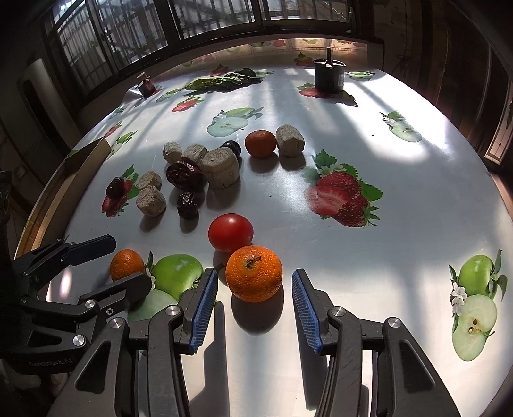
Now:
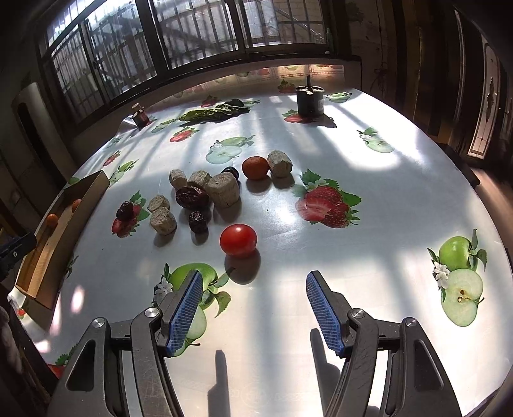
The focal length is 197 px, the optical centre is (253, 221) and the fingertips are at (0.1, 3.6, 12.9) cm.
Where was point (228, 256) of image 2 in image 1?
[217, 251]
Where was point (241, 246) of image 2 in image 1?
[232, 241]
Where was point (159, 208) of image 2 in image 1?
[147, 186]
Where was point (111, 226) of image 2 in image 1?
[101, 203]
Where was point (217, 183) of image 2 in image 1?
[212, 161]
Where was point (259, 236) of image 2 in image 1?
[257, 229]
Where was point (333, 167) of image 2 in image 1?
[352, 151]
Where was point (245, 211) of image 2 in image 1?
[244, 195]
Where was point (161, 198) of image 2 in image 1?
[151, 174]
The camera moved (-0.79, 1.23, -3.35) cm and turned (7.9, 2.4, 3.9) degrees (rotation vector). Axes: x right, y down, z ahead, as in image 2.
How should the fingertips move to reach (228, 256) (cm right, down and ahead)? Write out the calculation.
Match in image 1: (217, 251)
Lens distortion: small
Corrected for the turn = (217, 251) rotated by (-7.9, -2.4, -3.9) degrees = (210, 283)
Parallax in y = 283 - 256 = 27 px
Pixels from centre = 283 - 221 = 62 px
Depth = (focal length * move down - pixels from centre * move ahead) / parallax = (197 * 1.23 - 62 * (-3.35)) / 27 = (242.31 - (-207.7)) / 27 = 450.01 / 27 = 16.7 cm
Right of the camera = (x - centre x) * depth / focal length = (228 - 253) * 16.7 / 197 = -2.1 cm
Down from the camera = (y - centre y) * depth / focal length = (256 - 221) * 16.7 / 197 = 3.0 cm
Offset = (right, down, depth) - fingertips = (-2.1, 3.0, 16.7) - (0.1, 3.6, 12.9) = (-2.2, -0.6, 3.8) cm
Between the fingers? no
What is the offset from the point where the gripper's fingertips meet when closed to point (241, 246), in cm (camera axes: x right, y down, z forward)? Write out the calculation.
Match in image 1: (232, 241)
Lens distortion: small
Corrected for the turn = (232, 241) rotated by (-7.9, -2.4, -3.9) degrees = (225, 271)
Parallax in y = 271 - 246 = 25 px
Pixels from centre = 271 - 221 = 50 px
Depth = (focal length * move down - pixels from centre * move ahead) / parallax = (197 * 1.23 - 50 * (-3.35)) / 25 = (242.31 - (-167.5)) / 25 = 409.81 / 25 = 16.4 cm
Right of the camera = (x - centre x) * depth / focal length = (241 - 253) * 16.4 / 197 = -1.0 cm
Down from the camera = (y - centre y) * depth / focal length = (246 - 221) * 16.4 / 197 = 2.1 cm
Offset = (right, down, depth) - fingertips = (-1.0, 2.1, 16.4) - (0.1, 3.6, 12.9) = (-1.1, -1.5, 3.5) cm
Between the fingers? no
